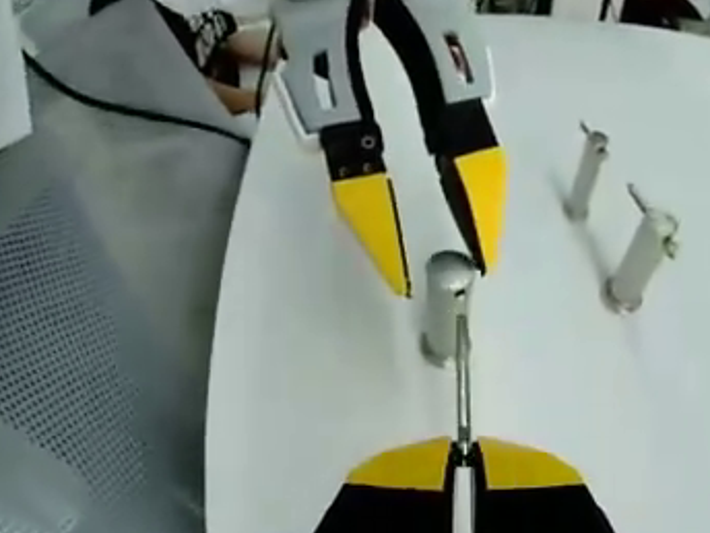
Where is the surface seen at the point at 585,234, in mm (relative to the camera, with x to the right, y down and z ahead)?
(147, -20, 254)

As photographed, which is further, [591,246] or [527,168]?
[527,168]

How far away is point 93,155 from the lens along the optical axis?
237 mm

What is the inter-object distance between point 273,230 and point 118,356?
5.12 inches

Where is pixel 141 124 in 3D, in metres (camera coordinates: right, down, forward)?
(-0.156, -0.096, 0.274)

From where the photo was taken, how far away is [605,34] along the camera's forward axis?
1.597 feet

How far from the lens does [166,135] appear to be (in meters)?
0.29

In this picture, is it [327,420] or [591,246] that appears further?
[591,246]

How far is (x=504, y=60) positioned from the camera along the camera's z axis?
426mm

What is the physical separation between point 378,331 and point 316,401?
50mm

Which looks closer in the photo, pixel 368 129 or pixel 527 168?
pixel 368 129

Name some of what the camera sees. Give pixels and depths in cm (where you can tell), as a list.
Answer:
- metal pin (446,306): 17.3 cm
- cotter pin (461,372)

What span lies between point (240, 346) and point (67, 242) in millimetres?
119

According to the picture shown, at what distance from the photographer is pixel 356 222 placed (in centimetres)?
16.0

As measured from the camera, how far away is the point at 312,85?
0.519 feet

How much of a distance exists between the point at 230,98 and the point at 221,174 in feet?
1.83

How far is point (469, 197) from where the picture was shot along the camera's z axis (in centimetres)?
16.0

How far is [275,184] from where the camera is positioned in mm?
319
